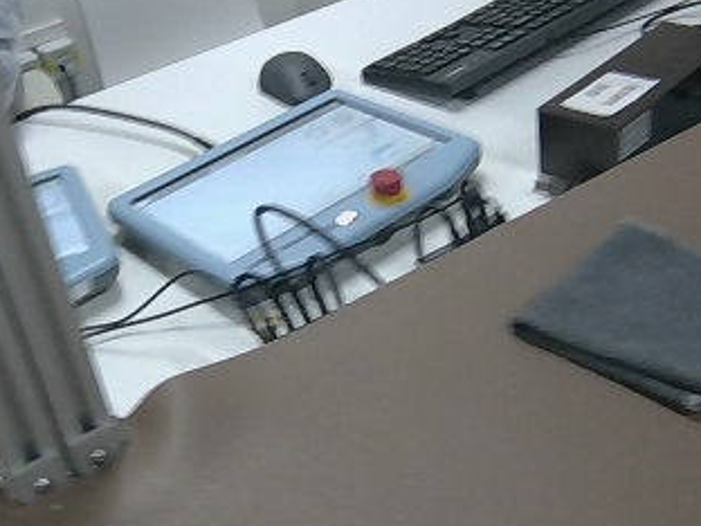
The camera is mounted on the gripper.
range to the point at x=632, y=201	0.728 metres
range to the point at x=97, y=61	1.866 metres
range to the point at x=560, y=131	0.917 metres
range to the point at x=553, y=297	0.627 metres
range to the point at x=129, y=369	0.793 metres
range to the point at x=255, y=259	0.848 metres
